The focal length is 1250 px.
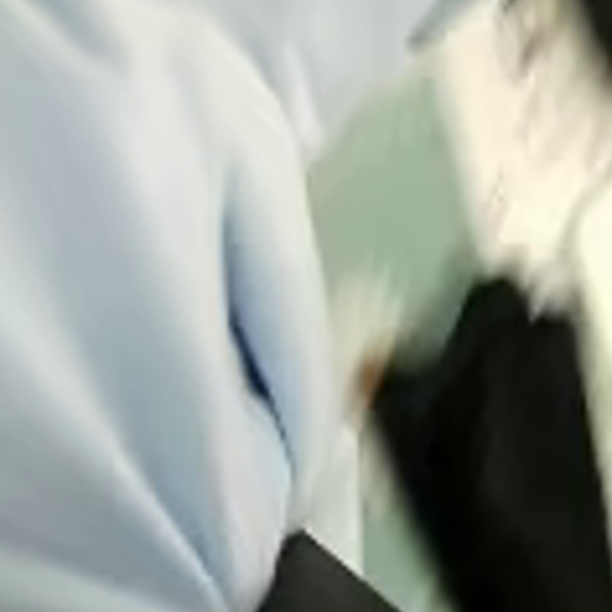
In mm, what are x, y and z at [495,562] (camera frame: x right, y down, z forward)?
(105, 142, 693)

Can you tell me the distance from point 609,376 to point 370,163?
0.332 metres

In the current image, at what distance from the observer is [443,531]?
686mm

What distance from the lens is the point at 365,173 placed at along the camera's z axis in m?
0.693

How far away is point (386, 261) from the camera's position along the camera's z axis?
696mm

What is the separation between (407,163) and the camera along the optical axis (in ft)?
2.415

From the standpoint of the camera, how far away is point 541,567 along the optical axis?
0.711 metres

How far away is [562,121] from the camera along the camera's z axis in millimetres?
954

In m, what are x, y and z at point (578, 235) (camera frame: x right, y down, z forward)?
(0.202, -0.052, 0.941)

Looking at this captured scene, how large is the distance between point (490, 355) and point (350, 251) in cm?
14.0

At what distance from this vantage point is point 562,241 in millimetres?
911

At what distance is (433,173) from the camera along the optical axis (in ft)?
2.501

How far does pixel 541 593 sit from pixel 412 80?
311 mm

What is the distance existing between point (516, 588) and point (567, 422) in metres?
0.123

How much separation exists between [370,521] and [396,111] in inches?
9.65

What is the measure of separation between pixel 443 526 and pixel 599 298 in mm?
327

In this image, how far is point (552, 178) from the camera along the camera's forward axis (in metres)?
0.919

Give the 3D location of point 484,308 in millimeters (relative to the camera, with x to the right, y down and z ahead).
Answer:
(110, 2, 777)
